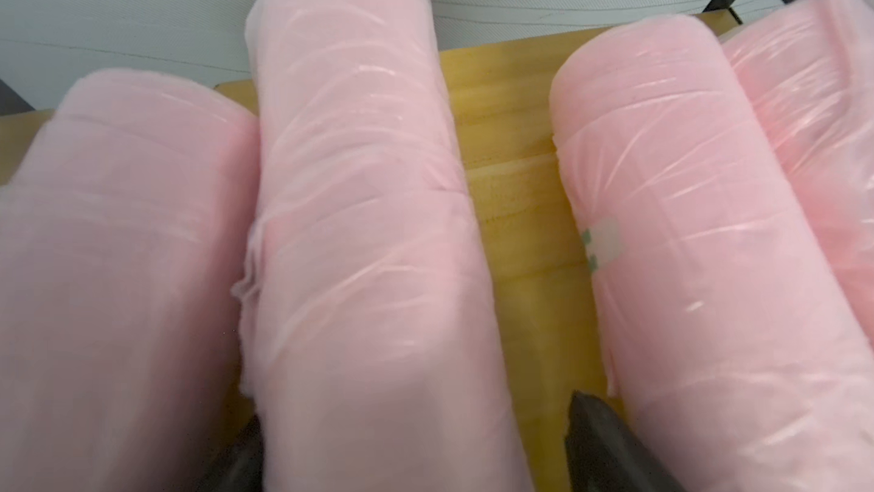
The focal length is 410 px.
**In end-effector terms, how much left/right and up/down until the tool tip points at the pink roll near <744, 372>? No need to be exact.**
6 cm to the right and 2 cm up

